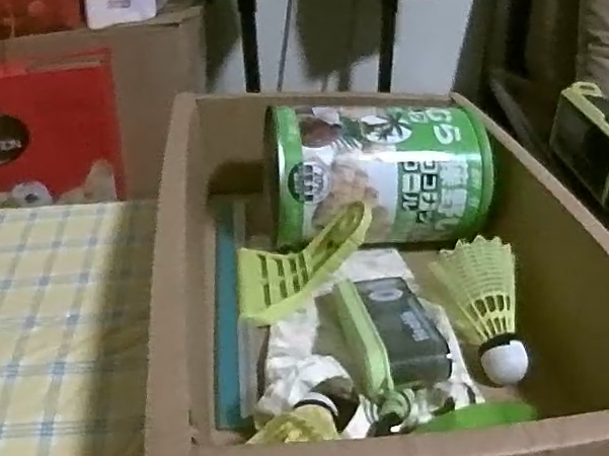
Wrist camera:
After turning this image 90 degrees to the left, is the yellow shuttlecock in the top or bottom half?
Options: top | bottom
top

Someone sharing the camera's viewpoint is told to glance toward the yellow shuttlecock. With 12 o'clock straight ahead, should they glance nearer 3 o'clock or 9 o'clock?
Options: 3 o'clock | 9 o'clock
3 o'clock

